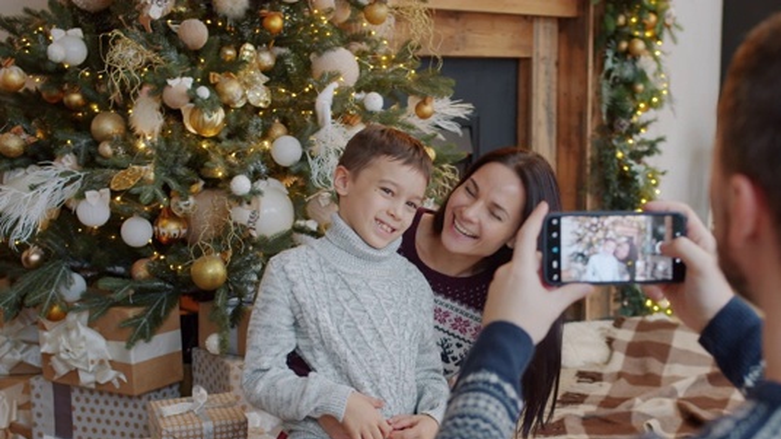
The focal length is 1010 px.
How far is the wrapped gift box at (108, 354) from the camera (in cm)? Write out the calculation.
Edges: (40, 355), (181, 347)
Real span ≈ 36.9 cm
Span in pixels = √((181 − 40)² + (355 − 347)²) = 141 px
Distance = focal length × real span / span in pixels = 1010 × 36.9 / 141 = 264.3 cm
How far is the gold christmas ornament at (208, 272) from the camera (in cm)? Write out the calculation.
Edges: (190, 272), (227, 272)
Real span ≈ 9.5 cm
Span in pixels = 227 − 190 = 37 px
Distance = focal length × real span / span in pixels = 1010 × 9.5 / 37 = 259.3 cm
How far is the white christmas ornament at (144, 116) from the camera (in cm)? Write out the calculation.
Edges: (147, 86), (147, 139)
Real span ≈ 13.8 cm
Span in pixels = 139 − 86 = 53 px
Distance = focal length × real span / span in pixels = 1010 × 13.8 / 53 = 263.0 cm
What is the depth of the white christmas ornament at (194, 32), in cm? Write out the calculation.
Edges: (176, 33), (208, 33)
Real span ≈ 8.4 cm
Span in pixels = 208 − 176 = 32 px
Distance = focal length × real span / span in pixels = 1010 × 8.4 / 32 = 265.1 cm
